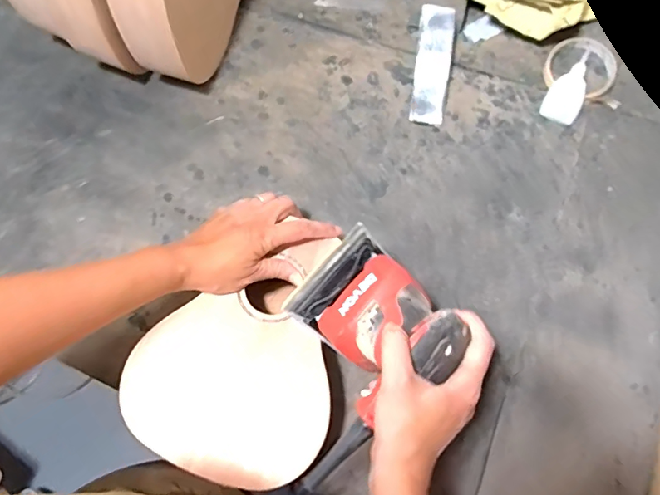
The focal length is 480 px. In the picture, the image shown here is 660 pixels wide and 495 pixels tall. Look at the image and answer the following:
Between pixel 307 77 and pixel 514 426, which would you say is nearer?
pixel 514 426

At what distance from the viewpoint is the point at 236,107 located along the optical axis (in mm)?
634

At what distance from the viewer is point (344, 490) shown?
50.7 cm

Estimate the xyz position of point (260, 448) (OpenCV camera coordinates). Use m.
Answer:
(-0.066, 0.190, 0.458)

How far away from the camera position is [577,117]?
59.8cm

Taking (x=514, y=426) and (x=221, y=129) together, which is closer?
(x=514, y=426)

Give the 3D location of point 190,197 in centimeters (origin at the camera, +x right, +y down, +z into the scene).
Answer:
(-17.5, -6.3, 60.9)

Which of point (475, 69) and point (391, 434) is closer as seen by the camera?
point (391, 434)

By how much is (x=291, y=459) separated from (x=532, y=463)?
0.25 meters

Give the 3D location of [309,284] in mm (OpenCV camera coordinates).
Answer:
(-19, 34, 447)

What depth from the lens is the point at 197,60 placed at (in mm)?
590

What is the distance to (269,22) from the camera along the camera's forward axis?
2.179 ft

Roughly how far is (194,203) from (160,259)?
17.1 cm

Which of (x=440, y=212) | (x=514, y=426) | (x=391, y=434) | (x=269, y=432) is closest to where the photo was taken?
(x=391, y=434)

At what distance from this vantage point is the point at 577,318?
541 mm

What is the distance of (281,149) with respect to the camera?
0.61m

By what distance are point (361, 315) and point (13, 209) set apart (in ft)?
1.54

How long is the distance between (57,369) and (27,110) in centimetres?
97.8

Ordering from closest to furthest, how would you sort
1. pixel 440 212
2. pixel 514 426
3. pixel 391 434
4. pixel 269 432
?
1. pixel 391 434
2. pixel 269 432
3. pixel 514 426
4. pixel 440 212

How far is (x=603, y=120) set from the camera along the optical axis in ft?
1.96

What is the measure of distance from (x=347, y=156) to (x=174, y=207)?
227 millimetres

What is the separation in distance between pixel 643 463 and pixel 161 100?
695mm

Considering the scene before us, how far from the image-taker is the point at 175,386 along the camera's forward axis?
1.555 feet
